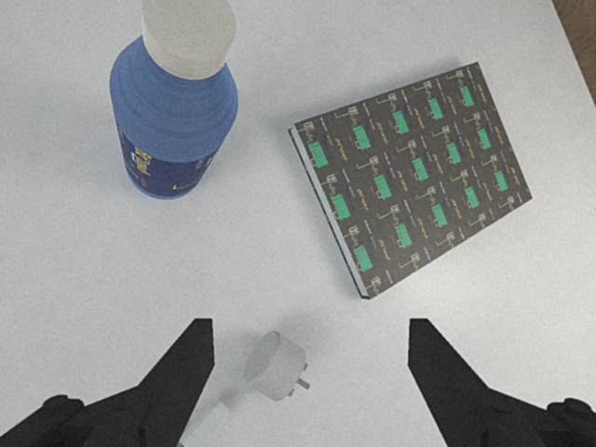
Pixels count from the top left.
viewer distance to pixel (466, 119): 0.399 m.
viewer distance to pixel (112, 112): 0.279 m.
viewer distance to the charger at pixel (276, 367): 0.263 m.
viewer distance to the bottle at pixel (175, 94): 0.141 m.
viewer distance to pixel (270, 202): 0.320 m.
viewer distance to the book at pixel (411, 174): 0.361 m.
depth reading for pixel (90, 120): 0.273 m.
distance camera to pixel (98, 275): 0.263 m.
